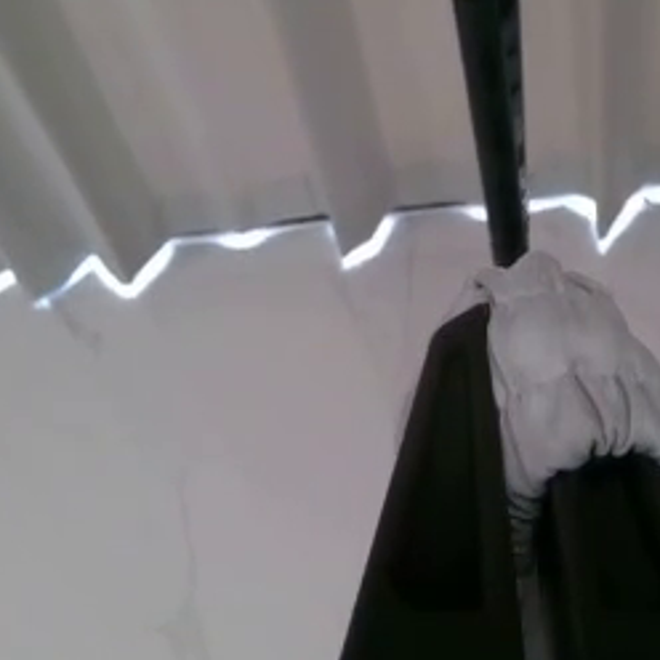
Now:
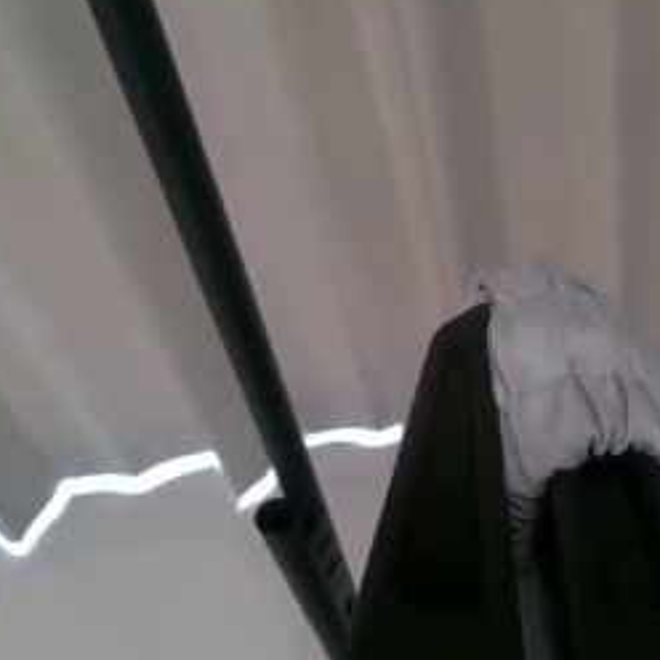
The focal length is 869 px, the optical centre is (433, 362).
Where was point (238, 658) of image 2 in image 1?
[341, 405]
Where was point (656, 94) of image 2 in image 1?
out of view
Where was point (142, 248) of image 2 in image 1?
out of view
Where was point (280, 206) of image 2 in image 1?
out of view
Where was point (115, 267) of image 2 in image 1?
out of view
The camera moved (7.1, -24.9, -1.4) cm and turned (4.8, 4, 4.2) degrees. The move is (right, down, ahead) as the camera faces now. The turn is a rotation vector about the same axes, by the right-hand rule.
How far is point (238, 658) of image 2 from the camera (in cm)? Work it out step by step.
Same point in image 1: (341, 405)
Lens distortion: small
Corrected for the turn = (341, 405) rotated by (-4.8, -4, -4.2) degrees = (284, 488)
Parallax in y = 488 - 658 = -170 px
Pixels from centre = 488 - 362 = 126 px
Depth = (focal length · move down - pixels from centre · move ahead) / parallax = (869 · (-24.9) - 126 · (-1.4)) / (-170) = (-21638.1 - (-176.4)) / (-170) = -21461.7 / (-170) = 126.2 cm
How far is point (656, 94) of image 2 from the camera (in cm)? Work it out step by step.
Same point in image 1: out of view, so can't triangulate
Depth by eye ≈ 108.9 cm
